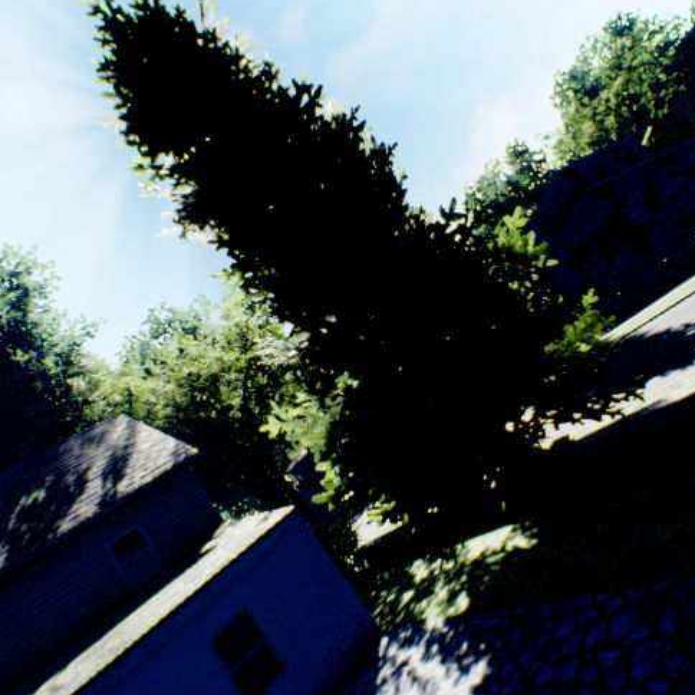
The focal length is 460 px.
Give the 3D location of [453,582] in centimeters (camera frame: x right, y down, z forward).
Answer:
(239, 517, 1052)

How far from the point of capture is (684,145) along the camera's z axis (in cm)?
2273

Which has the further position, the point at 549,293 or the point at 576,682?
the point at 549,293

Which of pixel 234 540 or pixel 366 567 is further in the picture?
pixel 366 567

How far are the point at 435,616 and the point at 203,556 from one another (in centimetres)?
636

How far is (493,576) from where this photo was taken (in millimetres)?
9265

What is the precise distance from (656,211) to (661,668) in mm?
25983

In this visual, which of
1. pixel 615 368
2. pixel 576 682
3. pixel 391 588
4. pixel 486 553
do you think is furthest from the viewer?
pixel 615 368

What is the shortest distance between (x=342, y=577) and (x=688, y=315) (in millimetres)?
13751

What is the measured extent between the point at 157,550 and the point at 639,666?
13445mm

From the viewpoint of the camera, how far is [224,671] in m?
9.70

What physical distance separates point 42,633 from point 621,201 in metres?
30.4

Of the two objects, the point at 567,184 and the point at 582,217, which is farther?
the point at 567,184

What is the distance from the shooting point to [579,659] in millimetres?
5645

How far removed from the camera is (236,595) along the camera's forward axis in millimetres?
10442

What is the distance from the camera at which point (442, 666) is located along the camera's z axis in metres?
7.82

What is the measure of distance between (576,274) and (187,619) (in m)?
25.7

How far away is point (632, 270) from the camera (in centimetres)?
2506

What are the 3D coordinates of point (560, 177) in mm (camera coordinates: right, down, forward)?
(16804, -13460, 34418)

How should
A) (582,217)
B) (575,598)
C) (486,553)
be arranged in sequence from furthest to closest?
(582,217)
(486,553)
(575,598)

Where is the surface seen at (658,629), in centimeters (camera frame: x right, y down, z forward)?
(343, 307, 512)

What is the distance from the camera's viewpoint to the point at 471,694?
6.66 m

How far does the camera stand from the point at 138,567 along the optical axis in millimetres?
22917
